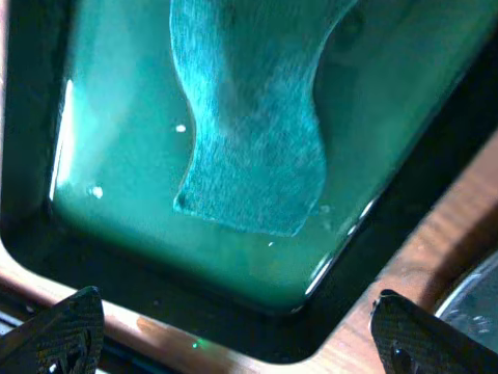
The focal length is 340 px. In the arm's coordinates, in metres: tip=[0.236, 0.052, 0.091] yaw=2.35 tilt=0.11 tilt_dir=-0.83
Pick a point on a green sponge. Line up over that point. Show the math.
Green sponge: at (248, 43)
Where the gripper would land: (252, 192)
Error right in the image ≈ -0.003 m
Error up in the image ≈ 0.065 m
Image right, in the arm's axes = (cos(yaw), sin(yaw)) = (cos(2.35), sin(2.35)) = (-0.703, 0.711)
Image up, in the arm's axes = (-sin(yaw), cos(yaw)) = (-0.711, -0.703)
Move = error right × image right + error up × image up = -0.003 × (-0.703, 0.711) + 0.065 × (-0.711, -0.703) = (-0.044, -0.048) m
Goal = tip + move = (0.236, 0.052) + (-0.044, -0.048) = (0.192, 0.004) m
Distance to move = √((-0.044)² + (-0.048)²) = 0.065 m
Lined up already (within 0.02 m)? 0.065 ≥ 0.02, so no
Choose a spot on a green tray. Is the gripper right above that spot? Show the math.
Green tray: at (423, 82)
Where the gripper would land: (252, 192)
Error right in the image ≈ 0.075 m
Error up in the image ≈ 0.049 m
Image right, in the arm's axes = (cos(yaw), sin(yaw)) = (cos(2.35), sin(2.35)) = (-0.703, 0.711)
Image up, in the arm's axes = (-sin(yaw), cos(yaw)) = (-0.711, -0.703)
Move = error right × image right + error up × image up = 0.075 × (-0.703, 0.711) + 0.049 × (-0.711, -0.703) = (-0.088, 0.019) m
Goal = tip + move = (0.236, 0.052) + (-0.088, 0.019) = (0.148, 0.071) m
Distance to move = √((-0.088)² + 0.019²) = 0.090 m
Lined up (within 0.02 m)? 0.090 ≥ 0.02, so no
